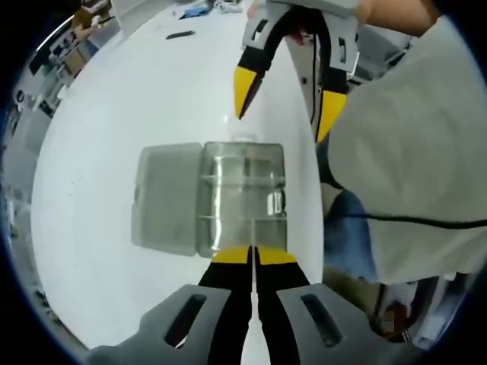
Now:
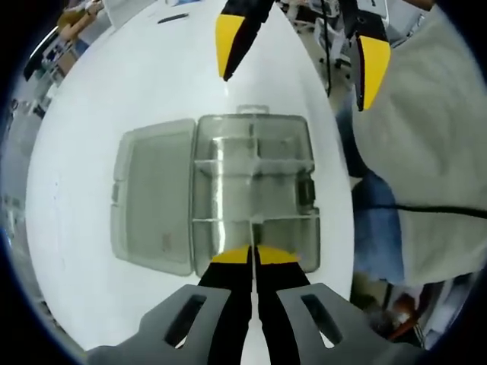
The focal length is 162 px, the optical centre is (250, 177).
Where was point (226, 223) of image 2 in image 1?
[222, 220]
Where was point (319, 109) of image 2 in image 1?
[301, 134]
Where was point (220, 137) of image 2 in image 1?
[219, 158]
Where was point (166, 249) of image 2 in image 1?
[176, 237]
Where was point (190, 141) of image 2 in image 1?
[197, 160]
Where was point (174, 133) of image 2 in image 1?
[185, 152]
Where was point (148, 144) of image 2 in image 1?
[164, 158]
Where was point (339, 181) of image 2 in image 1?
[312, 193]
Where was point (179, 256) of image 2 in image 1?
[186, 242]
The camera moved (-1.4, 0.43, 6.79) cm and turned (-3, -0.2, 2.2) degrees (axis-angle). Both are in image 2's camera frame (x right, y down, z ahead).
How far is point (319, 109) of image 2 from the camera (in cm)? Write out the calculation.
Same point in image 1: (301, 134)
Lens distortion: too large to triangulate
Depth by eye: about 22.6 cm
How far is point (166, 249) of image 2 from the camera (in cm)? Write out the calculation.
Same point in image 1: (176, 237)
Lens distortion: too large to triangulate
Depth by eye: about 14.2 cm
